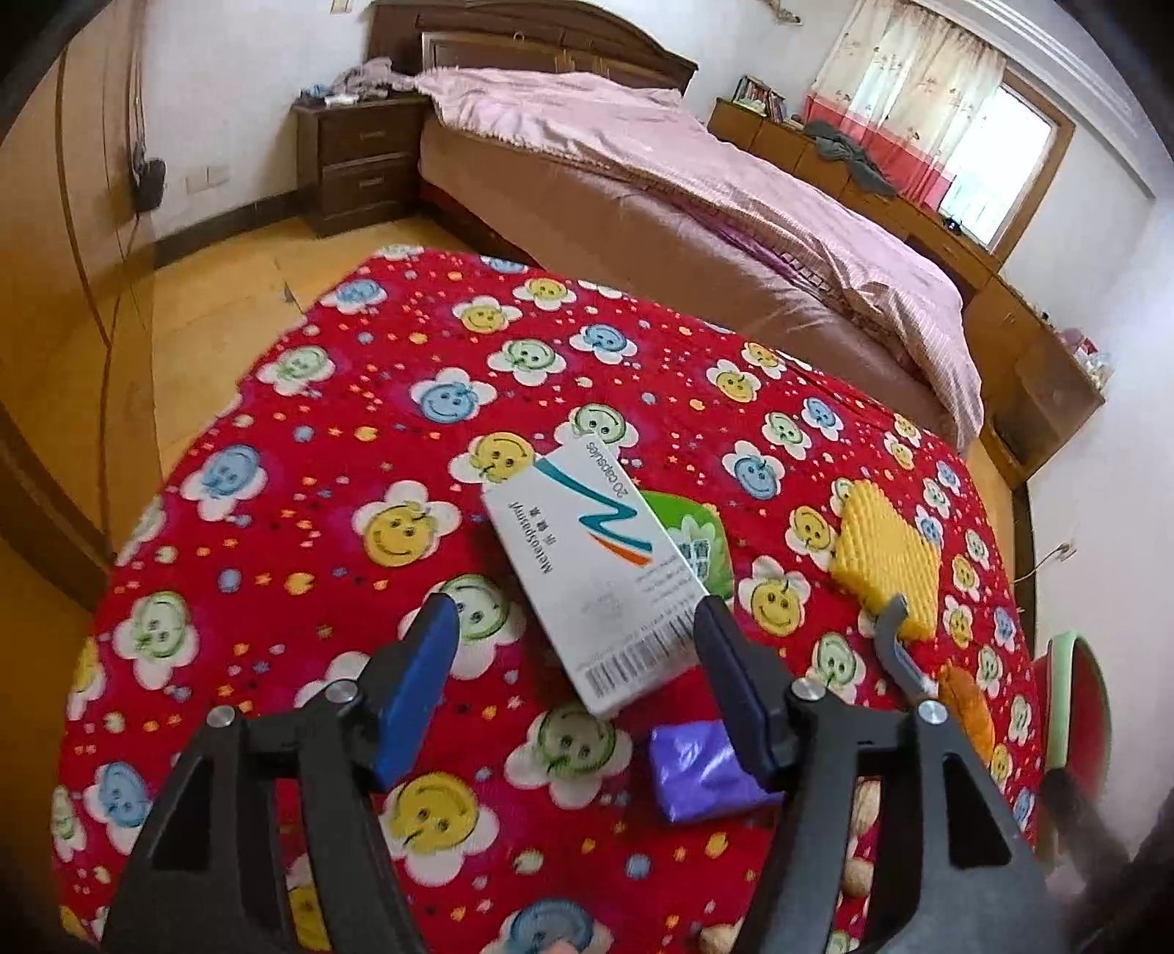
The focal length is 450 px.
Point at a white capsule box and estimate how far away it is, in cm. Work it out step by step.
Location: (595, 580)
Edges: (532, 606), (663, 526)
Size in the image = sqrt((663 - 532)**2 + (606 - 526)**2) = 153 px
Physical size ~ 4.9 cm
Depth = focal length * physical size / size in the image = 450 * 4.9 / 153 = 14.4 cm
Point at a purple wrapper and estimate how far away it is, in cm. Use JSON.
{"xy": [698, 778], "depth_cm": 11.7}
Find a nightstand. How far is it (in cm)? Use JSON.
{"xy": [360, 162], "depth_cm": 111.7}
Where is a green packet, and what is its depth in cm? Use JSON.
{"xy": [694, 536], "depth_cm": 15.7}
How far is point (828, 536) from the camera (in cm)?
21.6
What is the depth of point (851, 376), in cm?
72.3
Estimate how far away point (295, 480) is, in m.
0.160
